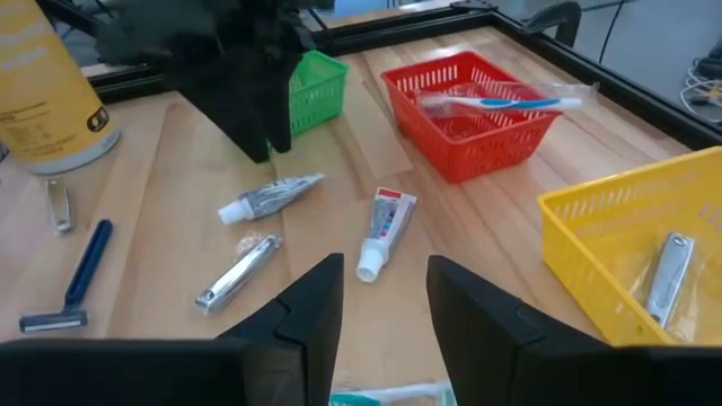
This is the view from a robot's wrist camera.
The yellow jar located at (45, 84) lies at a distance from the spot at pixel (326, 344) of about 45 cm.
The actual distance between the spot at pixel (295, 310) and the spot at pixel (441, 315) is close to 4 cm.
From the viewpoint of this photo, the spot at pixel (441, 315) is 9 cm away.
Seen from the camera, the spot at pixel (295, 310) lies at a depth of 7 cm.
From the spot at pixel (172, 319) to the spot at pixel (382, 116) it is 30 cm.
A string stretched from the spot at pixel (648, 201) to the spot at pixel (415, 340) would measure 20 cm.
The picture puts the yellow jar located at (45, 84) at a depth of 37 cm.
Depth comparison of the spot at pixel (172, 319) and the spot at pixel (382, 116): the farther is the spot at pixel (382, 116).
